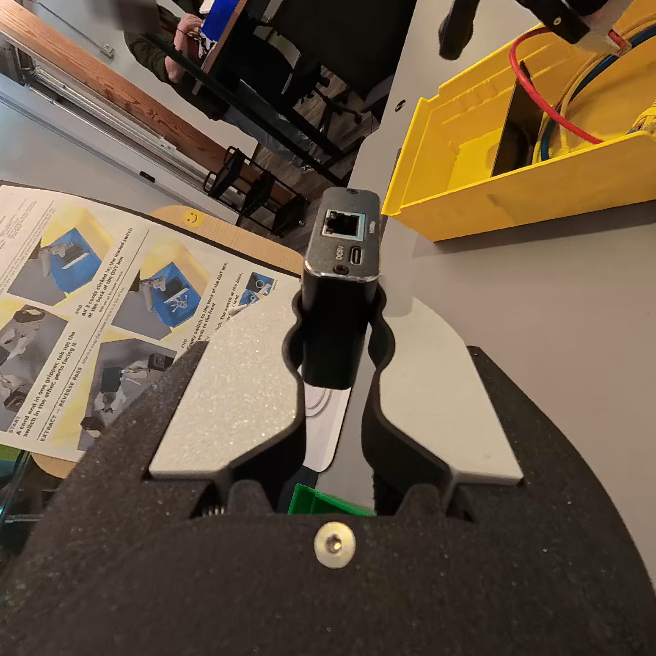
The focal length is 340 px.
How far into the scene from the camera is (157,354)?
1.369ft

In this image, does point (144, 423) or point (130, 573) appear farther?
point (144, 423)

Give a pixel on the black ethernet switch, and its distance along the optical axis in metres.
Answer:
(340, 278), 0.096 metres

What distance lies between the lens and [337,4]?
3.816 feet

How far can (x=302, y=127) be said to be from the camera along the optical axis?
2.438 meters

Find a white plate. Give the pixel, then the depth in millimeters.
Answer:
[325,423], 543 millimeters

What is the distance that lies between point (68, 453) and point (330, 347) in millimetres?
395

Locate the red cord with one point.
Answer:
(549,111)

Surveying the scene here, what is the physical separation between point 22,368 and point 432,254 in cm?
52.4

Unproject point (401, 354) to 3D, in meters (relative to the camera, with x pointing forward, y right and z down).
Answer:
(0.090, 0.020, 0.006)

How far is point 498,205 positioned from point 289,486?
1.629ft

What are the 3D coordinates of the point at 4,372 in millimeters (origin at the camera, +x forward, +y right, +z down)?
(381, -342, 44)

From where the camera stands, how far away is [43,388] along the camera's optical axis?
0.382 metres

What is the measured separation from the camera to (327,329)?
11.2 centimetres

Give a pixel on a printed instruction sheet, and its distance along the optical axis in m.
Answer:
(65, 308), 0.401 m

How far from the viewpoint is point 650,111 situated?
265 millimetres

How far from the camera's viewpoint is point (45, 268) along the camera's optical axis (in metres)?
0.408

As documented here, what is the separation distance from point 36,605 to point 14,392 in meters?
0.437

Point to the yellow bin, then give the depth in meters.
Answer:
[518,190], 0.335 meters

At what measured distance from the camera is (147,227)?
0.434 meters
